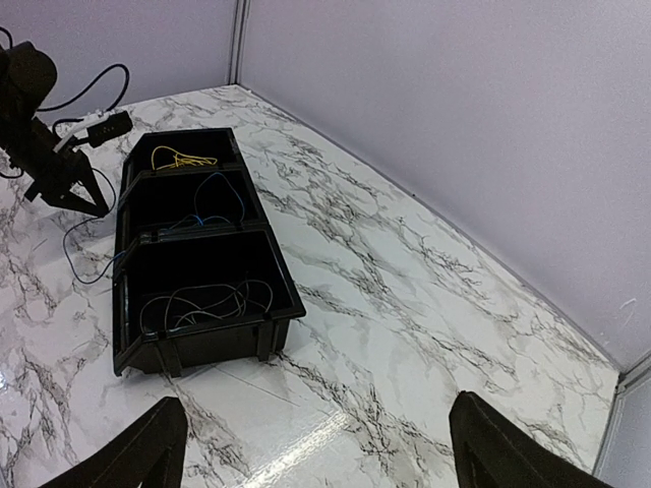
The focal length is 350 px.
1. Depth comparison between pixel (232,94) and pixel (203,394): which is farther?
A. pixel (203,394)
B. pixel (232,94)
B. pixel (232,94)
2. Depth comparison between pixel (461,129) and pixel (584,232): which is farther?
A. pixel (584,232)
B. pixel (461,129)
B. pixel (461,129)
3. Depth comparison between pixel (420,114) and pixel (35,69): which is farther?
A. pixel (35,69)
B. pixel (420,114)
B. pixel (420,114)
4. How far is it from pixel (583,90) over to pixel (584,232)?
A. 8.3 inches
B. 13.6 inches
A. 8.3 inches
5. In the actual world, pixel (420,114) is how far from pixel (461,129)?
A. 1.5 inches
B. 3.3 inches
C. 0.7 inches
B. 3.3 inches
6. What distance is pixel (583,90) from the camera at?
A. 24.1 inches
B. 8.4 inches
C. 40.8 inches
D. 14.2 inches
D. 14.2 inches
